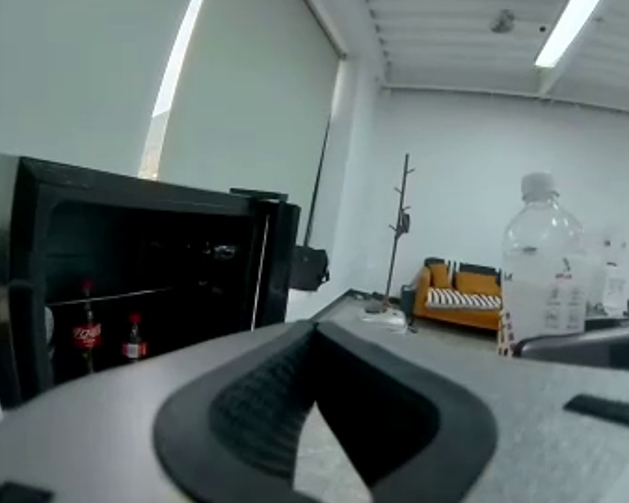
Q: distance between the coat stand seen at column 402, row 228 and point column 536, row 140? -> Around 1.99 metres.
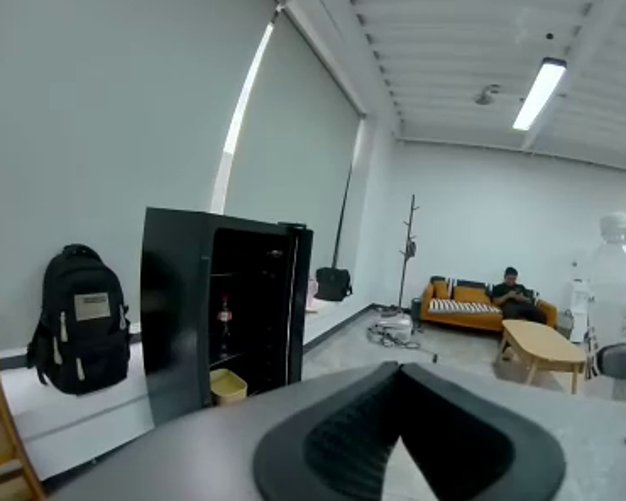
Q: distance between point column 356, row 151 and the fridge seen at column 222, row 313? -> Around 2.56 metres.
